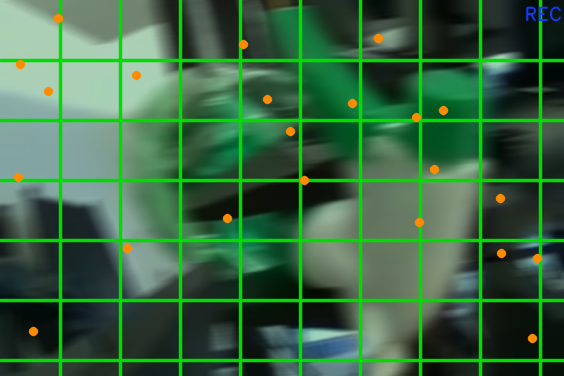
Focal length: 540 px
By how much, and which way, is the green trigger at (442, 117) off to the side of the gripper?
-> right 1.5 cm
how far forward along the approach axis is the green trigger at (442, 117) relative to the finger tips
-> 0.5 cm
